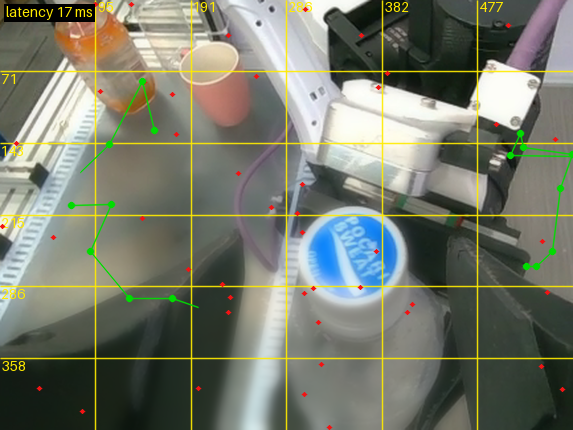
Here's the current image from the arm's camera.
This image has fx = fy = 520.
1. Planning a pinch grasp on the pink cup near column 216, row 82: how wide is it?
7.9 cm.
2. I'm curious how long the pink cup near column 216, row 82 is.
12.1 cm.
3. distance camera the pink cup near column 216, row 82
68.5 cm.
